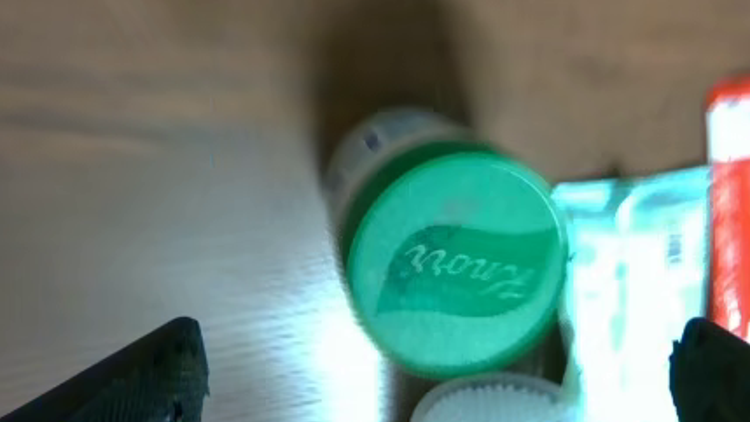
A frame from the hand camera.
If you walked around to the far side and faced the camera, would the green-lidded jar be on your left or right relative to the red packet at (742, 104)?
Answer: right
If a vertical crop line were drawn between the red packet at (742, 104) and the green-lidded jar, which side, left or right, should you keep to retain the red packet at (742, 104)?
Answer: right
